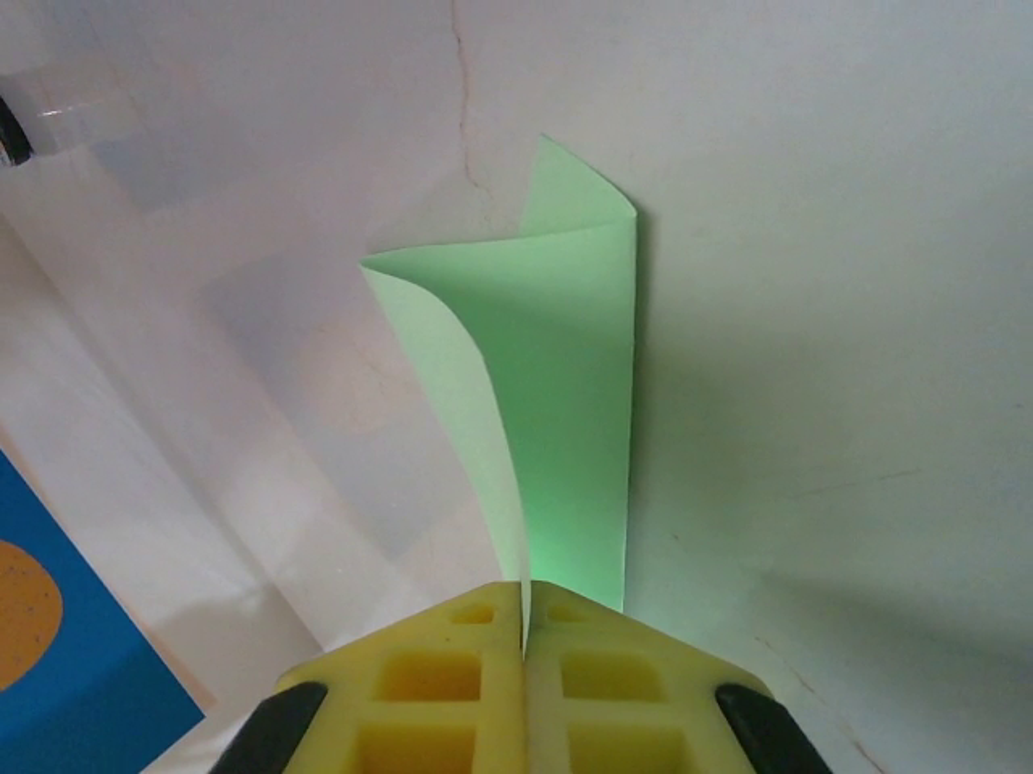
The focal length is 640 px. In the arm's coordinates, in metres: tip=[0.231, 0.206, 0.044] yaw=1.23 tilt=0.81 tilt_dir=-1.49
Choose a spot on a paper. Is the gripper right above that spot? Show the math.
Paper: at (565, 371)
Where the gripper would land: (657, 479)
Gap right in the picture ≈ -0.015 m
Gap up in the picture ≈ 0.022 m
Picture right, in the arm's axes = (cos(yaw), sin(yaw)) = (cos(1.23), sin(1.23)) = (0.334, 0.942)
Picture up, in the arm's axes = (-sin(yaw), cos(yaw)) = (-0.942, 0.334)
Move = gap right × picture right + gap up × picture up = -0.015 × (0.334, 0.942) + 0.022 × (-0.942, 0.334) = (-0.026, -0.007) m
New position = tip + move = (0.231, 0.206) + (-0.026, -0.007) = (0.205, 0.199) m
Length of the move = √((-0.026)² + (-0.007)²) = 0.027 m
Lined up (within 0.02 m)? 0.027 ≥ 0.02, so no
